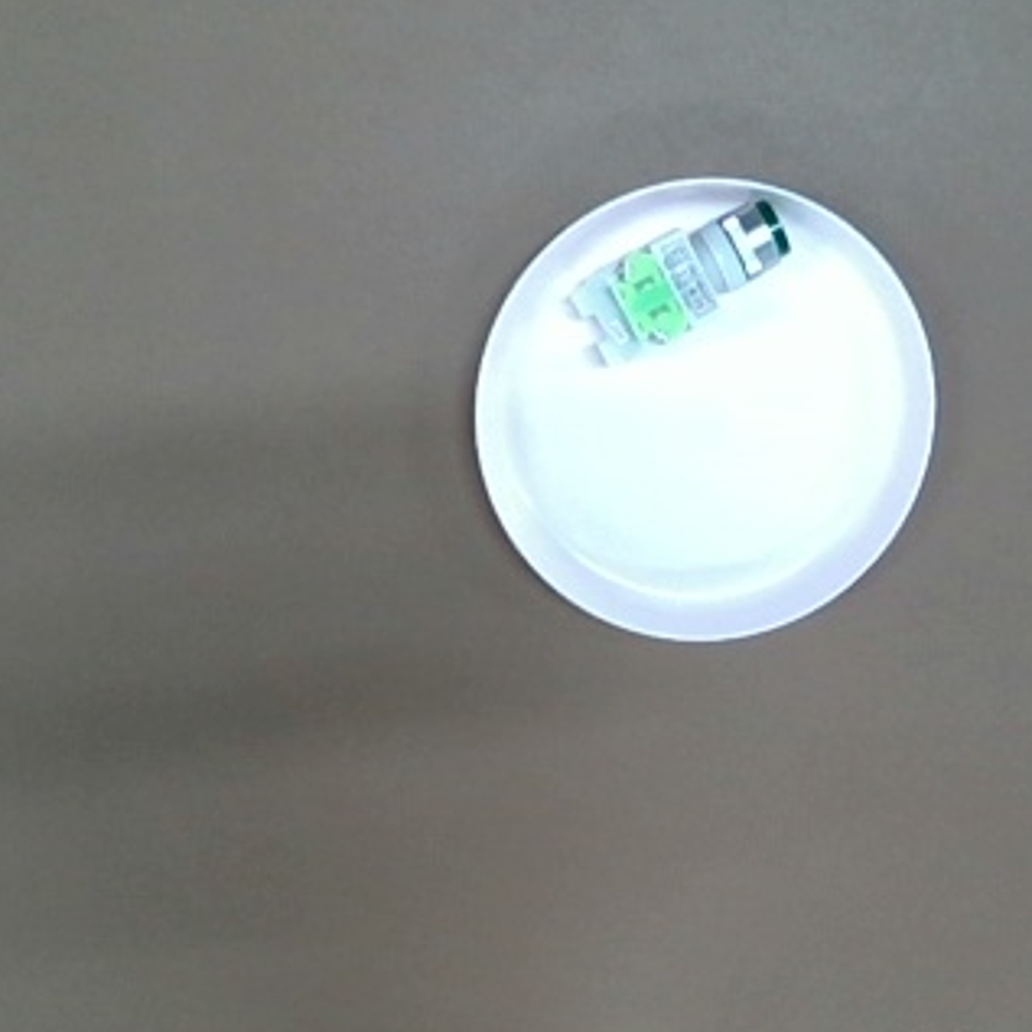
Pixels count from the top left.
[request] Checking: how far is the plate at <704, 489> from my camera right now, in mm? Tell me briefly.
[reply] Seen from the camera, the plate at <704, 489> lies at a depth of 526 millimetres.
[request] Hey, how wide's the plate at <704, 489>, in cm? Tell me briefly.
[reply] The real width of the plate at <704, 489> is roughly 18.4 centimetres.
